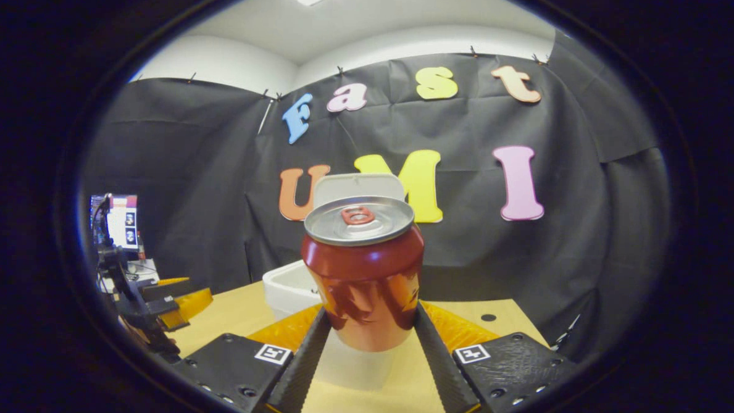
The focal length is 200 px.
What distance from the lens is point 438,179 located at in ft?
2.179

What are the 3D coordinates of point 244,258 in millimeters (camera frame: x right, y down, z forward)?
(-776, 360, 1017)

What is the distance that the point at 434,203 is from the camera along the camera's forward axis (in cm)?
66.4

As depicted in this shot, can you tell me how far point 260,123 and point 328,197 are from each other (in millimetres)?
1216

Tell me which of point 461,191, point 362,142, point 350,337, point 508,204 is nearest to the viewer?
point 350,337

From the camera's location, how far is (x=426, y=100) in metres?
0.711

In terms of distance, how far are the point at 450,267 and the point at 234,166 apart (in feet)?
4.195

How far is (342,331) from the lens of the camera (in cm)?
10.6

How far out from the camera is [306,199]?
91.1 cm

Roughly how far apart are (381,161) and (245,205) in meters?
0.866

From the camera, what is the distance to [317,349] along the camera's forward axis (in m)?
0.086

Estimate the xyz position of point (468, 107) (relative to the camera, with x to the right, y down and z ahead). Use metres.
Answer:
(0.406, -0.467, 0.630)

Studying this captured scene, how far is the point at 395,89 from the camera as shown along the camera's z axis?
0.778m

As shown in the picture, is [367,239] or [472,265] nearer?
[367,239]

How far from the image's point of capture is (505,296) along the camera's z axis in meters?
0.532

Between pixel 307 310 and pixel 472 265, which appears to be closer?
pixel 307 310

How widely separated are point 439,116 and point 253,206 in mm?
1085
